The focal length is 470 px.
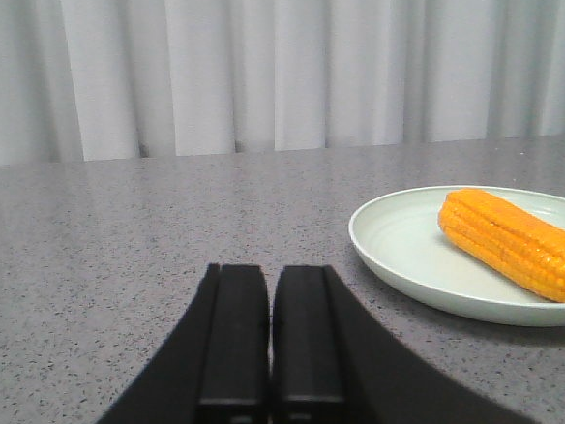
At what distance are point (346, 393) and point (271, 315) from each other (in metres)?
0.027

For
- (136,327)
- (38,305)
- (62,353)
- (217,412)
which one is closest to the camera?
(217,412)

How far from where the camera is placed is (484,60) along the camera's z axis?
0.673m

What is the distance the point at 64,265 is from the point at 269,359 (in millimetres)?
333

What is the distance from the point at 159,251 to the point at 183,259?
30 millimetres

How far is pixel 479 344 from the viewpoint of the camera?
26.6 cm

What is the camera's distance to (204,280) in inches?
4.21

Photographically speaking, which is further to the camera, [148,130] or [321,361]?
[148,130]

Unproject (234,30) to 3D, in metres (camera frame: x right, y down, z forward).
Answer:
(-0.067, -0.254, 0.653)

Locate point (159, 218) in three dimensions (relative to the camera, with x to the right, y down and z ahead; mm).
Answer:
(-122, 6, 467)

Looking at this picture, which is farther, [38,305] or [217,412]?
[38,305]

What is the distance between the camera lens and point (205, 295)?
10.0 cm

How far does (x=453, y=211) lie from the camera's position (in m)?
0.355

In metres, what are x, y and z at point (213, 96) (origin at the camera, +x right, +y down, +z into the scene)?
(-0.099, -0.166, 0.673)

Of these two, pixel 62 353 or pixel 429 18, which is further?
pixel 429 18

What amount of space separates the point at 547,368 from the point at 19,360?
0.917 feet

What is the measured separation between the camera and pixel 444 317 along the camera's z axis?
0.954 ft

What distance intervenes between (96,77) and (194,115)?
0.146m

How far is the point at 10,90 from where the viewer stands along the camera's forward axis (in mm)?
659

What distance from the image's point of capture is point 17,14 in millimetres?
629

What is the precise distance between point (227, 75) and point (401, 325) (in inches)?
19.35

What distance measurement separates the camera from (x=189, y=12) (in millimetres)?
624

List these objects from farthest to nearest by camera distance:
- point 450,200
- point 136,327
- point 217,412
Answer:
point 450,200
point 136,327
point 217,412
